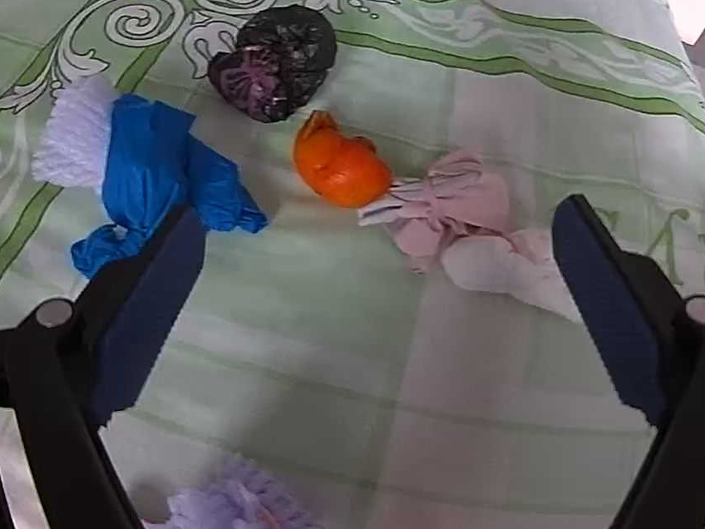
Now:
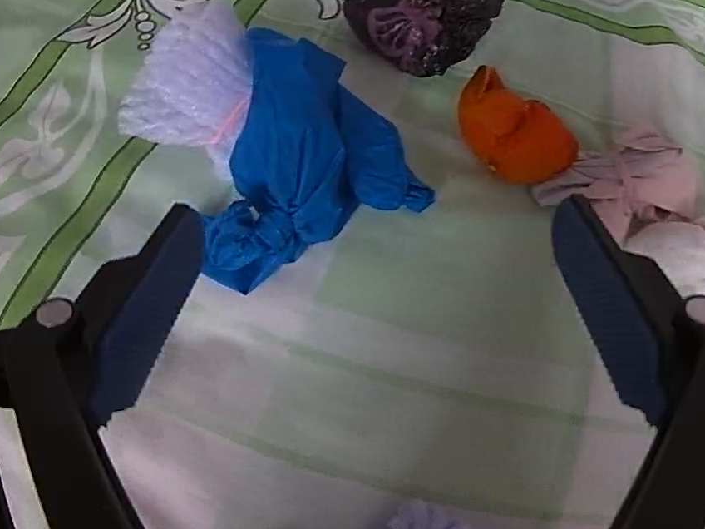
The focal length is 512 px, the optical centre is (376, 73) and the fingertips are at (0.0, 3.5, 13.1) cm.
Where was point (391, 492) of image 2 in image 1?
[227, 451]
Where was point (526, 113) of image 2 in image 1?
[338, 149]
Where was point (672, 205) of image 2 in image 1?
[481, 221]
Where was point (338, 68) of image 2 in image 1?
[188, 122]
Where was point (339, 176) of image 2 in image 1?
[184, 205]
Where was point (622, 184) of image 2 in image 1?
[429, 205]
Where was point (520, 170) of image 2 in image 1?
[341, 196]
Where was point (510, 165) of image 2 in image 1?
[330, 192]
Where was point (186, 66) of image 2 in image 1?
[72, 128]
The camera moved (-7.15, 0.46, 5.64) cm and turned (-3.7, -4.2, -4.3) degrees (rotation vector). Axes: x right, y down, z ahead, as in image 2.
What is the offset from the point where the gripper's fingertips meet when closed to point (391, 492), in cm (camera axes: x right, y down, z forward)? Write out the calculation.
Same point in image 1: (227, 451)
Lens distortion: too large to triangulate
Depth ≈ 14.0 cm
Right of the camera ≈ 0.6 cm
Down from the camera ≈ 15.3 cm
Offset = (right, down, depth) - fingertips = (0.6, 15.3, 14.0) - (0.0, 3.5, 13.1) = (0.6, 11.8, 0.9) cm
Between the fingers? no
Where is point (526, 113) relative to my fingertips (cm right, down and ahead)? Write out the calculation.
Same point in image 1: (338, 149)
Lens distortion: small
Corrected for the turn = (338, 149) rotated by (3.7, 4.2, 4.3) degrees = (371, 114)
Parallax in x = 371 - 526 = -155 px
Pixels from centre = 371 - 376 = -5 px
Depth = (focal length * move right - pixels from centre * move ahead) / parallax = (512 * (-7.15) - (-5) * 5.64) / (-155) = (-3660.8 - (-28.2)) / (-155) = -3632.6 / (-155) = 23.4 cm
Right of the camera ≈ 7.1 cm
Down from the camera ≈ 1.9 cm
Offset = (right, down, depth) - fingertips = (7.1, 1.9, 23.4) - (0.0, 3.5, 13.1) = (7.1, -1.6, 10.3) cm
Between the fingers? no
